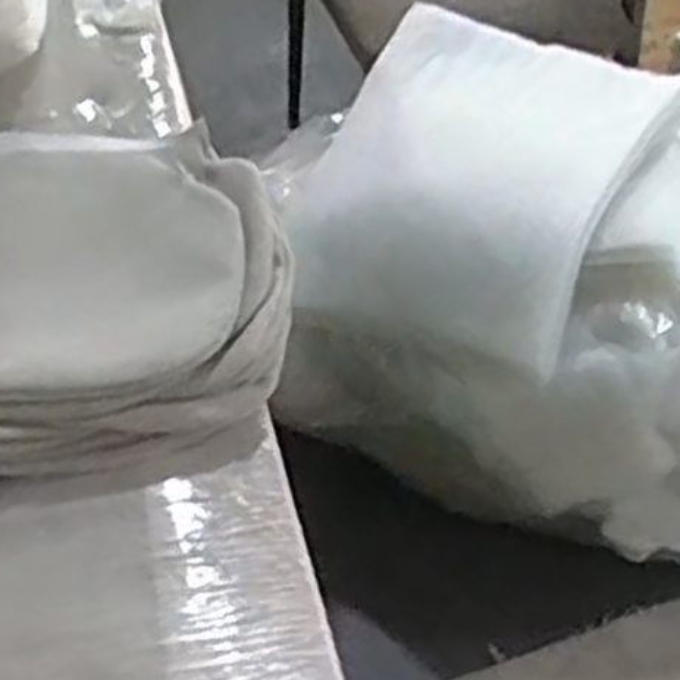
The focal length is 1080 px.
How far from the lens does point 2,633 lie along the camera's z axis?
0.699 meters

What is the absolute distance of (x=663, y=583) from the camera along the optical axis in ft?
4.926

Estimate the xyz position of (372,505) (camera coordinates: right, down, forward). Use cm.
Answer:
(4.9, 25.1, 162.8)

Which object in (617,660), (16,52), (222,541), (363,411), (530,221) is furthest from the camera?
(363,411)

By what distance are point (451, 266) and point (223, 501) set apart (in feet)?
2.021

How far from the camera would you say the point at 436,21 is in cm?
154.6

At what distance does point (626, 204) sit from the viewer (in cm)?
136.6

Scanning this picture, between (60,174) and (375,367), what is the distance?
25.77 inches

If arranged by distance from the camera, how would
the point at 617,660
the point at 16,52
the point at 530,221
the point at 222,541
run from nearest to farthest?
1. the point at 222,541
2. the point at 16,52
3. the point at 530,221
4. the point at 617,660

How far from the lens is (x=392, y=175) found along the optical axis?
1.384 metres

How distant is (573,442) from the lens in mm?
1384

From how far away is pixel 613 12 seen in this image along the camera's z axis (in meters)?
1.692

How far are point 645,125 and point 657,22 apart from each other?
1.132 metres

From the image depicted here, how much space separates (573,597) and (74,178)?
3.231ft

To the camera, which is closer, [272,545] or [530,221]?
[272,545]

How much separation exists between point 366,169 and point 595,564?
0.635m

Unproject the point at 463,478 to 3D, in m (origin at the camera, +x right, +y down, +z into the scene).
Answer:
(0.174, 0.195, 1.518)

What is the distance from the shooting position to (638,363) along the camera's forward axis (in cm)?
130.3

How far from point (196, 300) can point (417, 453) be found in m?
0.793

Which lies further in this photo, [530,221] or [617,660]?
[617,660]

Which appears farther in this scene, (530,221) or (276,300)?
(530,221)

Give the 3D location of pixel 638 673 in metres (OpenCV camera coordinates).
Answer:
(0.395, 0.443, 1.403)

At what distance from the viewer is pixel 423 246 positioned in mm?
1323
